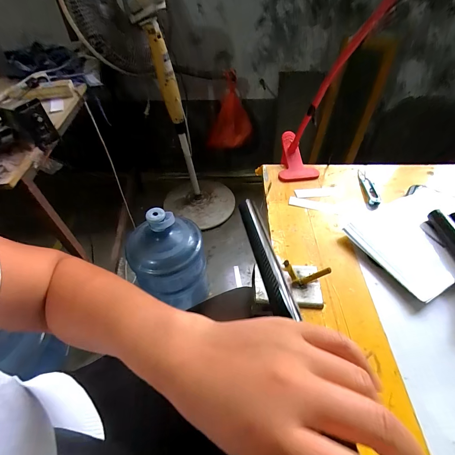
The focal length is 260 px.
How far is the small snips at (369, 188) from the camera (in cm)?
45.2
